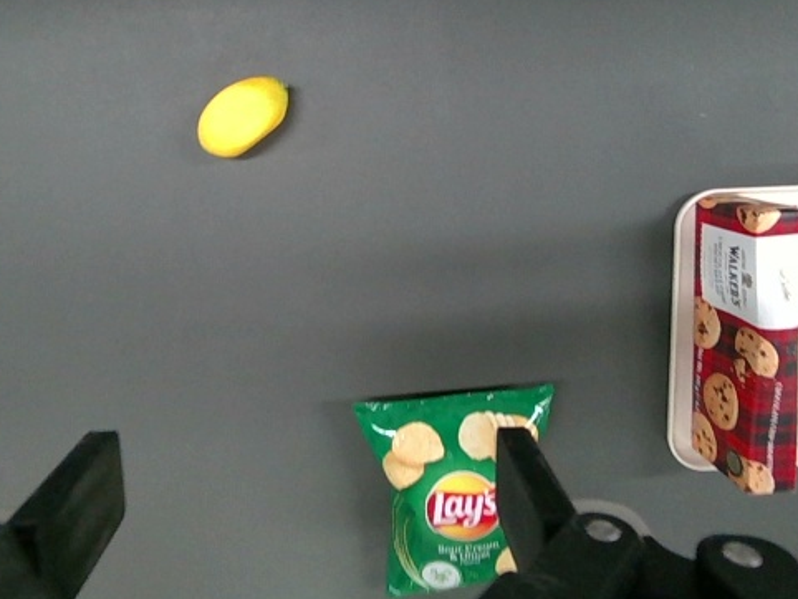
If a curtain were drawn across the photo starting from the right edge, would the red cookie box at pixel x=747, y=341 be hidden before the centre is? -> yes
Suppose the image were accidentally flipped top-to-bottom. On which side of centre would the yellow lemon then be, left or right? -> left
